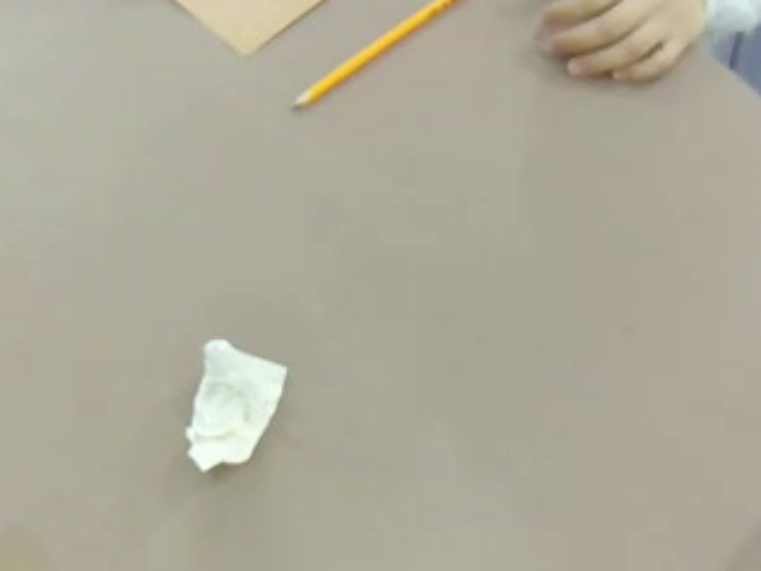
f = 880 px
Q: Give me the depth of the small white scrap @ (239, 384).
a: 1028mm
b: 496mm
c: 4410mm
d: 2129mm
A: b: 496mm
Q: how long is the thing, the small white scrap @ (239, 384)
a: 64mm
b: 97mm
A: a: 64mm
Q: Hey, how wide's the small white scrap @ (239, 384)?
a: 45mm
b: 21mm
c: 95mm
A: a: 45mm
